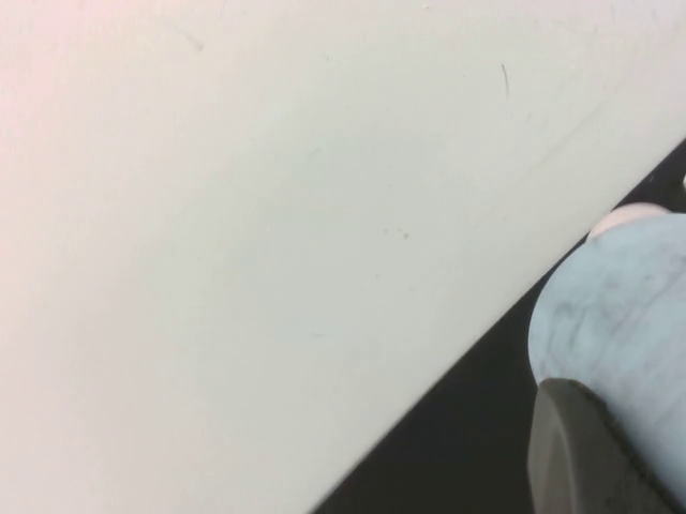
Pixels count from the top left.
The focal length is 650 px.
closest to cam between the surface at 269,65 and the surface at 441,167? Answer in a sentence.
In this photo, of the surface at 269,65 and the surface at 441,167, the one closer to the camera is the surface at 269,65.

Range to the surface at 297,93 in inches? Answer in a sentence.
The surface at 297,93 is at a depth of 18.9 inches.

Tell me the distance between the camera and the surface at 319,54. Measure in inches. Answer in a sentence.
The distance from the camera to the surface at 319,54 is 18.8 inches.

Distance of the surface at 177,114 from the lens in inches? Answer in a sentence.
Seen from the camera, the surface at 177,114 lies at a depth of 17.8 inches.

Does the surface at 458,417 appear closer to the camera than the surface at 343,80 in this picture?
no

